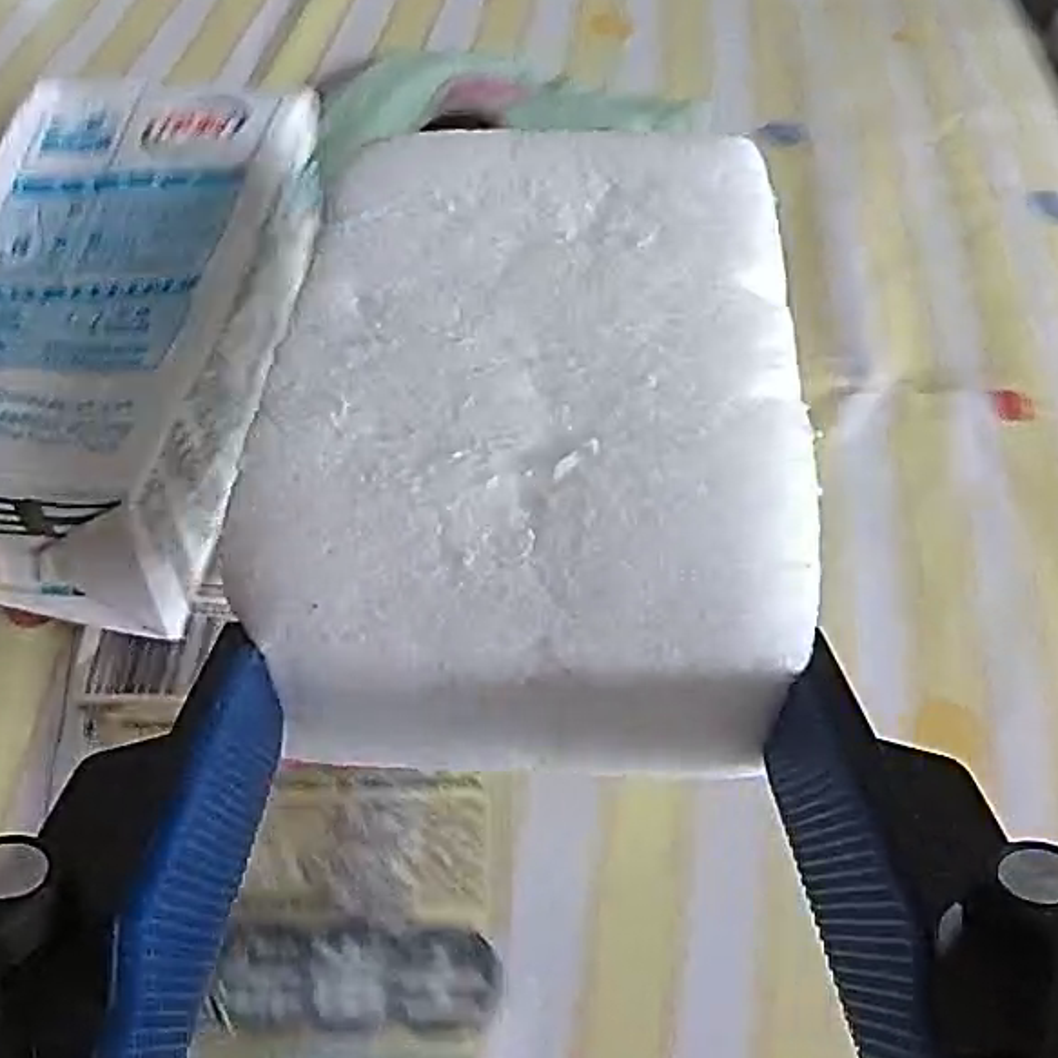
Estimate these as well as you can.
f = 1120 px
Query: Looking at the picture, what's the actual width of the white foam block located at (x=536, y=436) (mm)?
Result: about 65 millimetres
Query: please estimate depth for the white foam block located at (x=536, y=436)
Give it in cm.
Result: about 12.5 centimetres
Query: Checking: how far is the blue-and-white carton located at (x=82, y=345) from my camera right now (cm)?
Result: about 17.1 centimetres
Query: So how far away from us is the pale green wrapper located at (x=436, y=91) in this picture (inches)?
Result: about 10.9 inches
